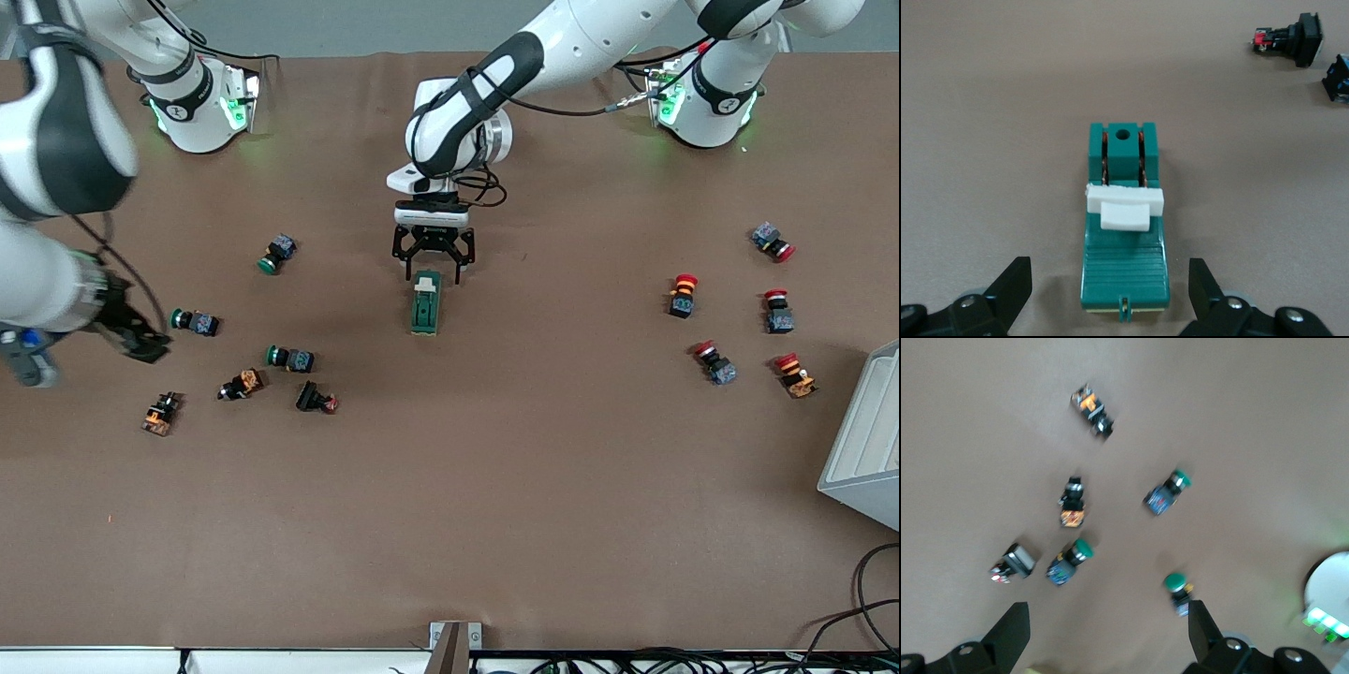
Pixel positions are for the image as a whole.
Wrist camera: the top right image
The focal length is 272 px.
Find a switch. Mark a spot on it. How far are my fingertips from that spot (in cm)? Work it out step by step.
Where the fingertips would meet: pixel (1109, 273), depth: about 16.4 cm
Switch: pixel (1125, 265), depth: about 13.5 cm
Forward = object depth - fingertip depth = 13.5 - 16.4 = -2.9 cm
Right of the fingertips: about 0.9 cm
Down from the fingertips: about -1.5 cm
Total distance = sqrt(forward^2 + right^2 + down^2) = sqrt((-2.9)^2 + 0.9^2 + (-1.5)^2) = 3.4 cm
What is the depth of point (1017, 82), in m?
0.267
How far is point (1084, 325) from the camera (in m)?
0.146
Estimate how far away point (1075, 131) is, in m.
0.229
